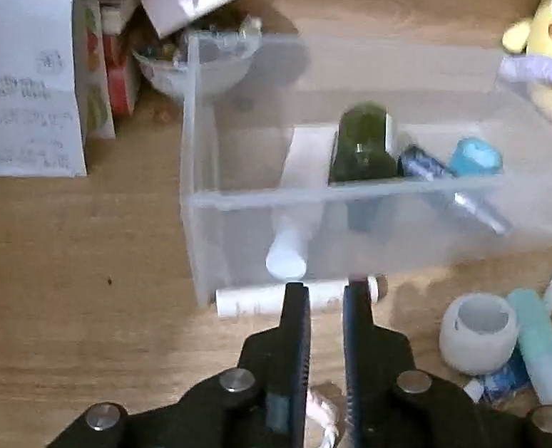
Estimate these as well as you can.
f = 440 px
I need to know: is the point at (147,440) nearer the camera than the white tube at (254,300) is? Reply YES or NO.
YES.
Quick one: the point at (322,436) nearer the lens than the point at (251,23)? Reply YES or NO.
YES.
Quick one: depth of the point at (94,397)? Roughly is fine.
Roughly 19 cm.
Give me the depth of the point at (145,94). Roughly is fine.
Roughly 36 cm.
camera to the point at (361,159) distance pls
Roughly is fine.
Roughly 26 cm.
